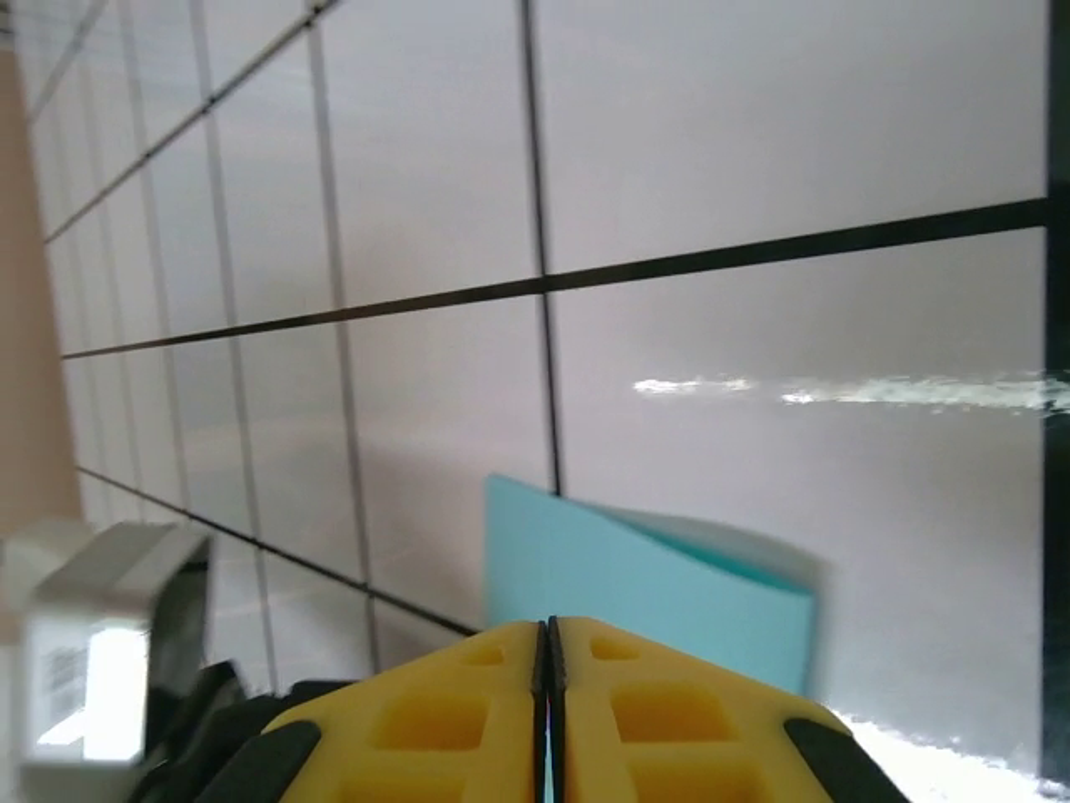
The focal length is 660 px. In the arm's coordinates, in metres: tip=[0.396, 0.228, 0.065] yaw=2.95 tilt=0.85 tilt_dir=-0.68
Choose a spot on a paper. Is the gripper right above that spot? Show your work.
Paper: pixel (644, 594)
Where the gripper would land: (743, 558)
Offset right in the picture ≈ -0.025 m
Offset up in the picture ≈ -0.014 m
Picture right, in the arm's axes = (cos(yaw), sin(yaw)) = (cos(2.95), sin(2.95)) = (-0.982, 0.190)
Picture up, in the arm's axes = (-sin(yaw), cos(yaw)) = (-0.190, -0.982)
Move = offset right × picture right + offset up × picture up = -0.025 × (-0.982, 0.190) + (-0.014) × (-0.190, -0.982) = (0.027, 0.009) m
Goal = tip + move = (0.396, 0.228) + (0.027, 0.009) = (0.423, 0.237) m
Distance to move = √(0.027² + 0.009²) = 0.028 m
Lined up (within 0.02 m)? 0.028 ≥ 0.02, so no
